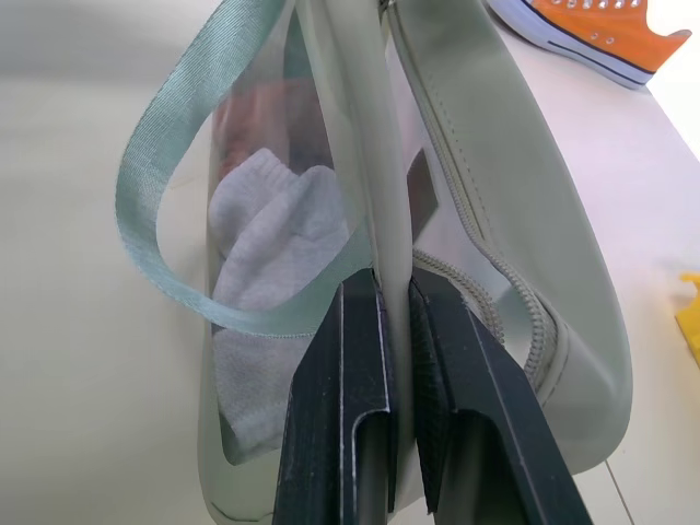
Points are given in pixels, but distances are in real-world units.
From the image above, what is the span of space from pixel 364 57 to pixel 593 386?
8.4cm

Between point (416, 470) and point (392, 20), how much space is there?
0.13 m

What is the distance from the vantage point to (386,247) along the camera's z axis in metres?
0.08

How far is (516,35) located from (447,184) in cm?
52.1

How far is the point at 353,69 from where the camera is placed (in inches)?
3.49

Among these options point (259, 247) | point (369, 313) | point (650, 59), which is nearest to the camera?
point (369, 313)

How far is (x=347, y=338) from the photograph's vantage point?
6.6 centimetres

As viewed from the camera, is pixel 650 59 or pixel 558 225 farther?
pixel 650 59

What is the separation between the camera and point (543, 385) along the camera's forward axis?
0.278 feet

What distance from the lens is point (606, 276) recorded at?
109 millimetres

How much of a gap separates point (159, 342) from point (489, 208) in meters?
0.16

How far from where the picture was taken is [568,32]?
1.688 ft

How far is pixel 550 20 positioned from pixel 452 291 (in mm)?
558

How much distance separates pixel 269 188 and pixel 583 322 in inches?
5.74

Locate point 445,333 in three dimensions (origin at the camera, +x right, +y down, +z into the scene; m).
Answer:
(0.016, 0.011, 0.067)

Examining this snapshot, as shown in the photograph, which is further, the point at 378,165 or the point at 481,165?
the point at 481,165

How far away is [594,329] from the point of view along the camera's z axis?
100 millimetres

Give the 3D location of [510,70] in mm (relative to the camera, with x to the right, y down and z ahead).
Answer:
(52, -61, 136)

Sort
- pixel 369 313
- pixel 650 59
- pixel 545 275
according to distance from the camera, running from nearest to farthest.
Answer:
pixel 369 313, pixel 545 275, pixel 650 59

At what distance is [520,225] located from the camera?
0.372 ft

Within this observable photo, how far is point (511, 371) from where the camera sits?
63 mm

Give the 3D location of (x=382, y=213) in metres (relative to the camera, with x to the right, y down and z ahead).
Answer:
(0.007, -0.009, 0.083)

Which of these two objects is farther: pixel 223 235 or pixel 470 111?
pixel 223 235
